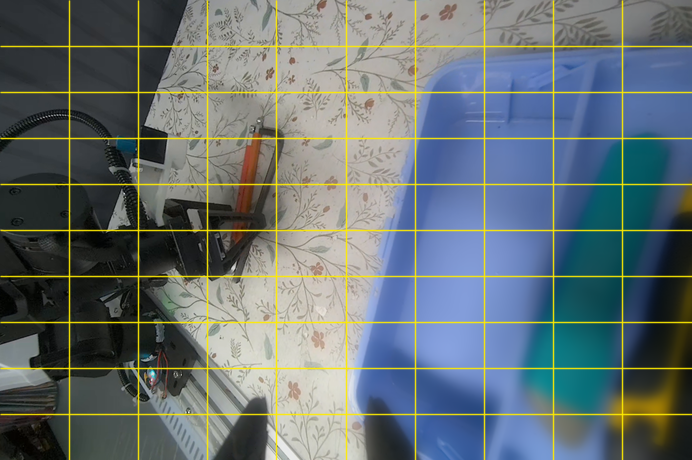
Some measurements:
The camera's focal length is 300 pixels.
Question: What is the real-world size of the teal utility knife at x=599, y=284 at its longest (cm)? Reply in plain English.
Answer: End to end, the teal utility knife at x=599, y=284 spans about 15.7 cm.

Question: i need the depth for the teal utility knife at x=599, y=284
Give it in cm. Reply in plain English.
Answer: From where the picture was taken, the teal utility knife at x=599, y=284 is about 15.7 cm away.

